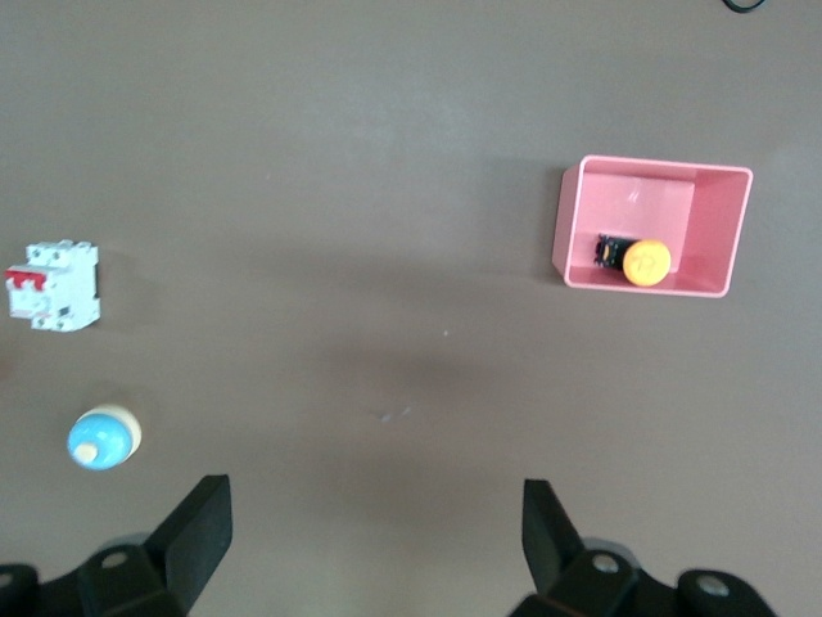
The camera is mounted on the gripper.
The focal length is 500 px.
Operator: Looking at the picture, what's the actual width of the yellow button? Report lengths in m.
Robot: 0.039 m
Operator: farther from camera: the pink bin or the yellow button?
Robot: the pink bin
Operator: So how far is the yellow button located at (646, 264) from the pink bin located at (681, 205)? Report lengths in m.
Robot: 0.112 m
